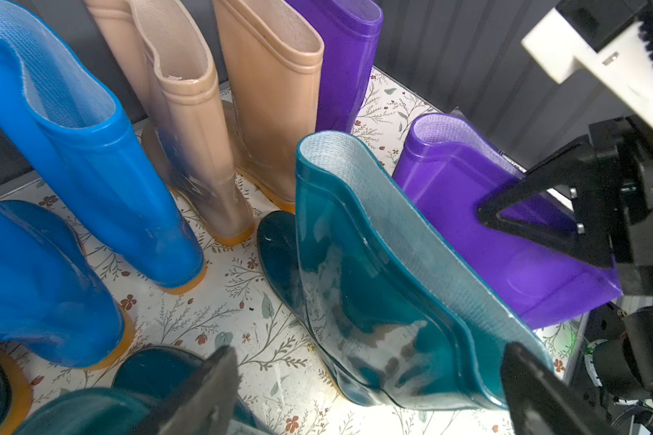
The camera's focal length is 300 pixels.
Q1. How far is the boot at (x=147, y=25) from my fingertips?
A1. About 11.0 in.

